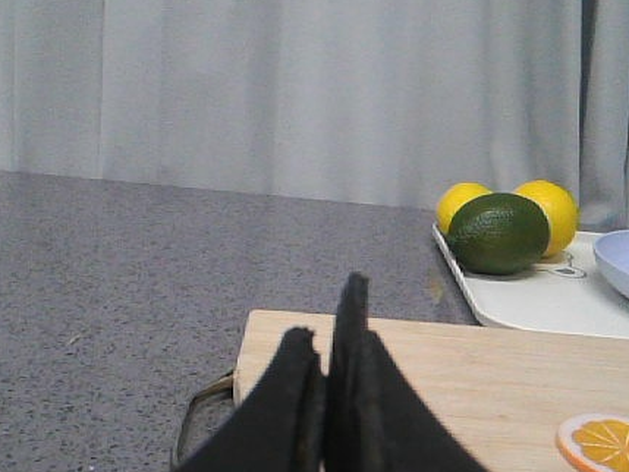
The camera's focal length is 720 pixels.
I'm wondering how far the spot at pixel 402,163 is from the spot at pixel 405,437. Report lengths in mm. I'd say 711 mm.
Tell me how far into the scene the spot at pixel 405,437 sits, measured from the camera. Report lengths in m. Estimated at 0.084 m.
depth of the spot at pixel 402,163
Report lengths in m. About 0.782 m from the camera.
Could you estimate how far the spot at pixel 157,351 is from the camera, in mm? 398 mm from the camera.
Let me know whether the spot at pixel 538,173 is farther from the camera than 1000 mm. No.
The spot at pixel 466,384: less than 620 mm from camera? Yes.
